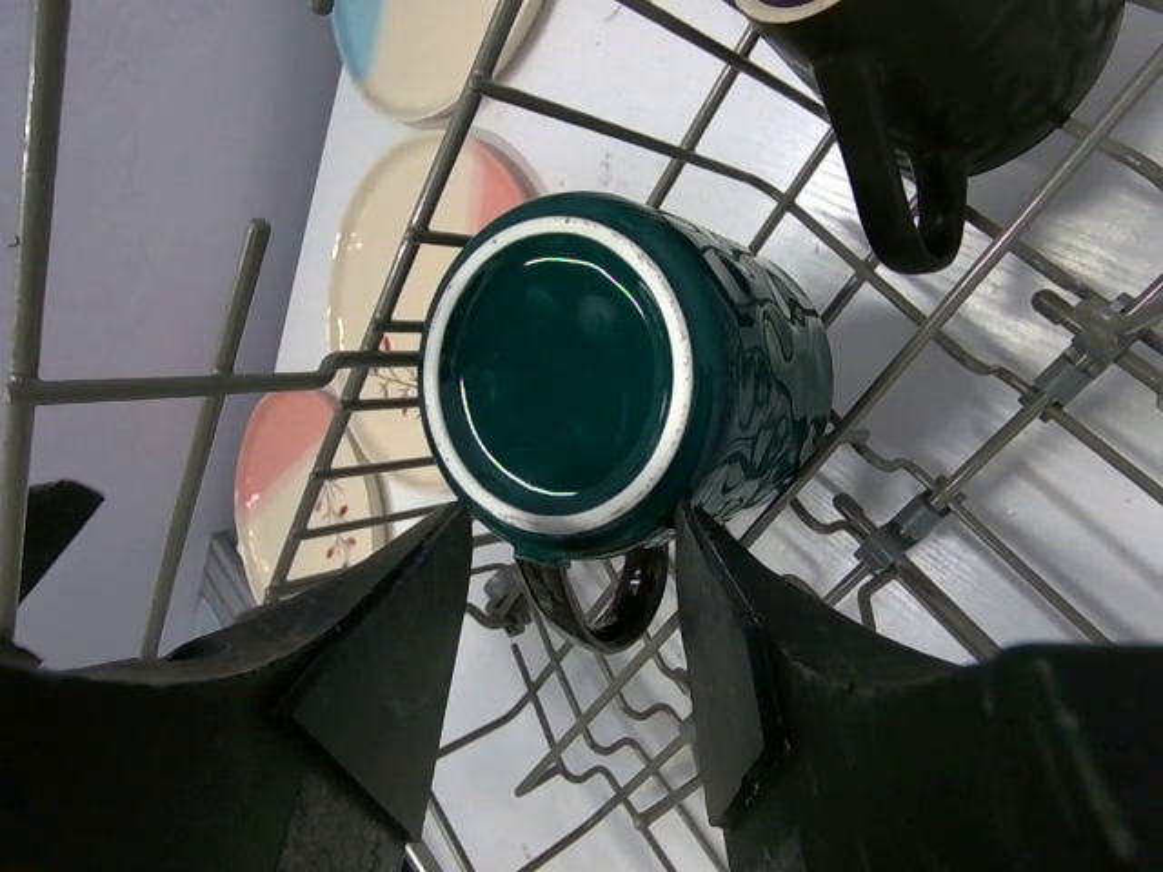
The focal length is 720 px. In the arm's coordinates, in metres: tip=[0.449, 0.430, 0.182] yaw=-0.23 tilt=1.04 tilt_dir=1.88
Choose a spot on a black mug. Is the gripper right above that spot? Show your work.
Black mug: at (982, 73)
Where the gripper would land: (570, 521)
Gap right in the image ~ 0.058 m
Gap up in the image ~ 0.100 m
Image right, in the arm's axes = (cos(yaw), sin(yaw)) = (cos(-0.23), sin(-0.23)) = (0.974, -0.228)
Image up, in the arm's axes = (-sin(yaw), cos(yaw)) = (0.228, 0.974)
Move = gap right * image right + gap up * image up = 0.058 * (0.974, -0.228) + 0.100 * (0.228, 0.974) = (0.079, 0.084) m
New position = tip + move = (0.449, 0.430) + (0.079, 0.084) = (0.528, 0.514) m
Distance to move = sqrt(0.079**2 + 0.084**2) = 0.115 m
Lined up (within 0.02 m)? 0.115 >= 0.02, so no
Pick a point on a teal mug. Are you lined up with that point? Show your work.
Teal mug: at (602, 375)
Where the gripper would land: (570, 521)
Gap right in the image ~ 0.001 m
Gap up in the image ~ 0.030 m
Image right, in the arm's axes = (cos(yaw), sin(yaw)) = (cos(-0.23), sin(-0.23)) = (0.974, -0.228)
Image up, in the arm's axes = (-sin(yaw), cos(yaw)) = (0.228, 0.974)
Move = gap right * image right + gap up * image up = 0.001 * (0.974, -0.228) + 0.030 * (0.228, 0.974) = (0.008, 0.029) m
New position = tip + move = (0.449, 0.430) + (0.008, 0.029) = (0.457, 0.459) m
Distance to move = sqrt(0.008**2 + 0.029**2) = 0.030 m
Lined up (within 0.02 m)? 0.030 >= 0.02, so no
